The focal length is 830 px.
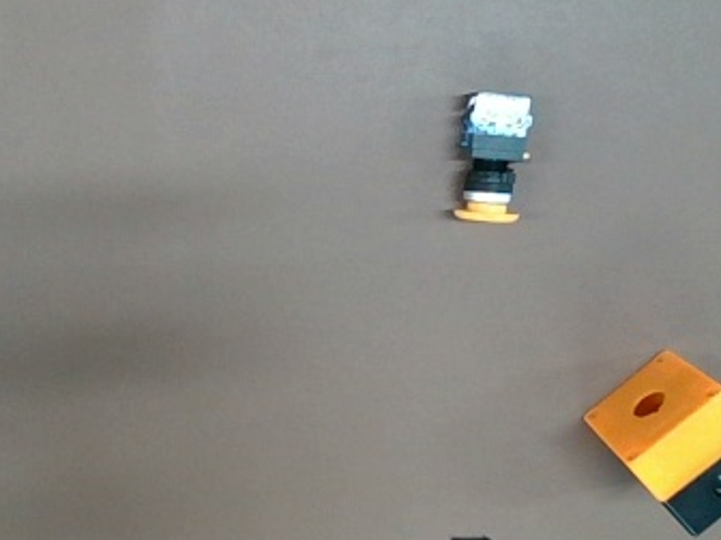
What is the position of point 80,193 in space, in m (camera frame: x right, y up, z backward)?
(-0.179, 0.049, -0.513)

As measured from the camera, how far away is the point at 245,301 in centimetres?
53.9

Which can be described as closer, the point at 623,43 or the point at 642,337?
the point at 623,43

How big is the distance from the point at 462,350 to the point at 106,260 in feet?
0.79

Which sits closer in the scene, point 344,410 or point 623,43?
point 623,43

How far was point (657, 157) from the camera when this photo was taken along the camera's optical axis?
0.54m

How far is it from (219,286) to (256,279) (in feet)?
0.08

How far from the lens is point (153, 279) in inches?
20.85

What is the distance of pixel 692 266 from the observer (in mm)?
561

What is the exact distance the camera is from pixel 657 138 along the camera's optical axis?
0.54 meters

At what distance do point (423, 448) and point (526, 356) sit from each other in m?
0.09

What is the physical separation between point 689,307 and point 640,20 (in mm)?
187

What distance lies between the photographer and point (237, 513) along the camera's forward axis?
1.876 feet

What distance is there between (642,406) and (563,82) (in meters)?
0.21

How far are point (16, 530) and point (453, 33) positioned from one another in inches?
17.52

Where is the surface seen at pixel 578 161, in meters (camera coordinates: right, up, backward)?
(0.135, 0.068, -0.539)

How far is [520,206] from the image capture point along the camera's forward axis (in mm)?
542

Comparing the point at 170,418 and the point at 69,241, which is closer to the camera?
the point at 69,241

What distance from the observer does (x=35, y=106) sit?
498 mm

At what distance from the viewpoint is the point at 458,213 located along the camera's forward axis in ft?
1.71

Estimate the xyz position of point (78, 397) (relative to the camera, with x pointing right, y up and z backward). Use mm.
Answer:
(-190, -86, -542)
